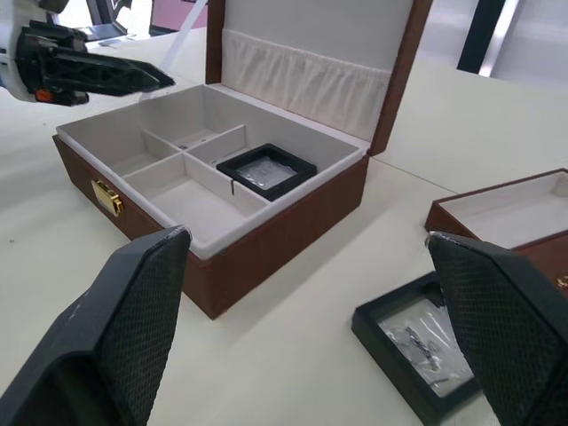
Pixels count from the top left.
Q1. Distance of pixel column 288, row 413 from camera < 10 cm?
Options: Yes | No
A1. No

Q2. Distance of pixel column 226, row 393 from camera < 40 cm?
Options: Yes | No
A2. Yes

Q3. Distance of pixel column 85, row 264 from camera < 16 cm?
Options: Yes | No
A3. No

